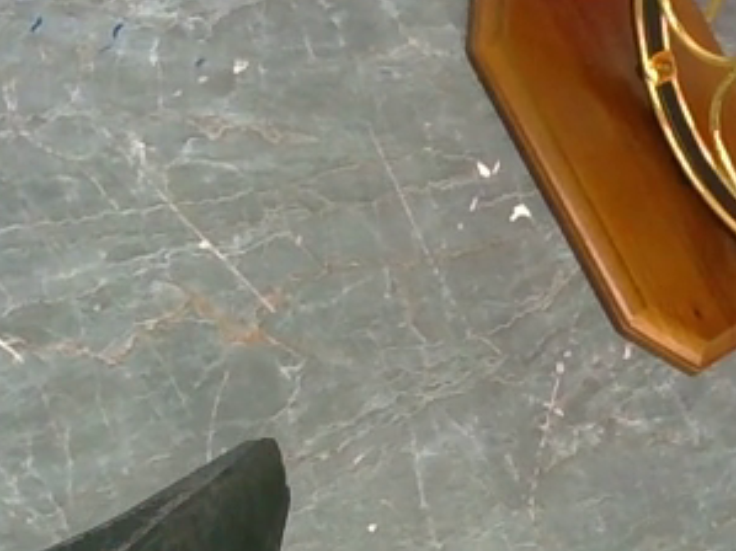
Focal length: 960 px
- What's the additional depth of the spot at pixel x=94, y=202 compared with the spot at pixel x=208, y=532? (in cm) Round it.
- around 26 centimeters
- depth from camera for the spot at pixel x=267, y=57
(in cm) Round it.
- around 41 centimeters
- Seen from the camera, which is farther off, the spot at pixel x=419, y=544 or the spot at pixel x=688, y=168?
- the spot at pixel x=688, y=168
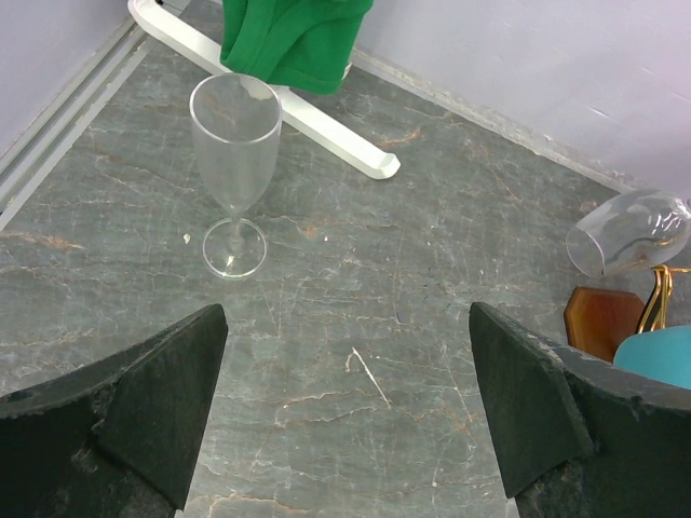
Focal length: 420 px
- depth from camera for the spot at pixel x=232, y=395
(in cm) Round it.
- around 38 centimeters
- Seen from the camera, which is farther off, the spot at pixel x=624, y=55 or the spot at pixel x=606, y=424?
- the spot at pixel x=624, y=55
